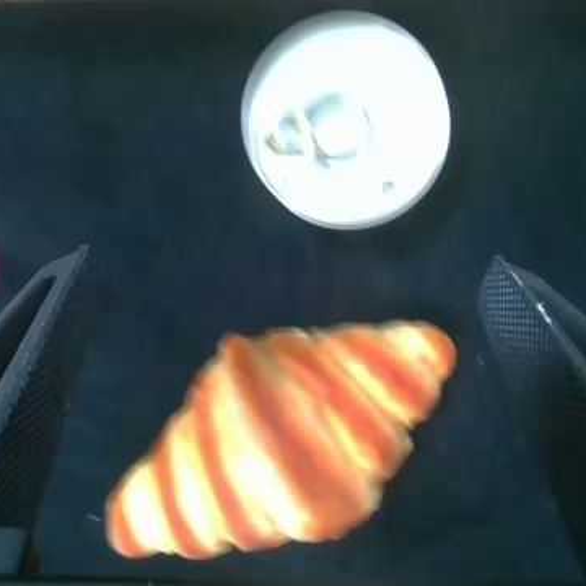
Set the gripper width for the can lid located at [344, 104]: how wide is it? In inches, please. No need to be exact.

3 in

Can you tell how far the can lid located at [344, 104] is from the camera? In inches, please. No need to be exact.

7 in

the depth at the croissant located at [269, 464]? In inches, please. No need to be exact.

7 in

